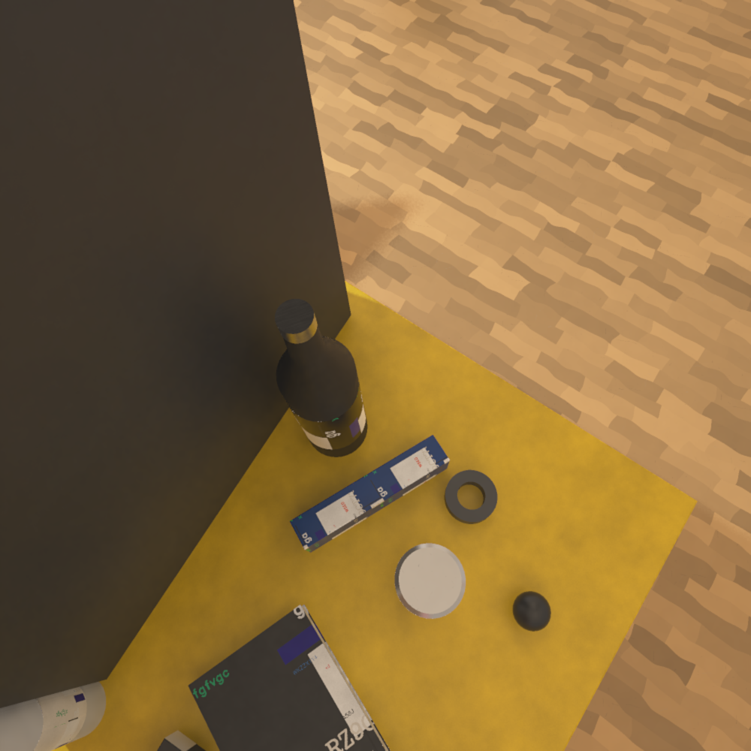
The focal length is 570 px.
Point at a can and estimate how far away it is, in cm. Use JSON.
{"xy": [429, 580], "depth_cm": 52.8}
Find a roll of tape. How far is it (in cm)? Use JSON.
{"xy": [481, 485], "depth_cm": 66.0}
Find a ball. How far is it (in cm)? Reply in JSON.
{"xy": [532, 610], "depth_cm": 59.0}
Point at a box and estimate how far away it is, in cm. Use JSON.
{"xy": [369, 494], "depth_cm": 63.4}
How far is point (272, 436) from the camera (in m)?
0.712
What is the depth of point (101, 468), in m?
0.422
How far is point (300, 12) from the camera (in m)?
2.082
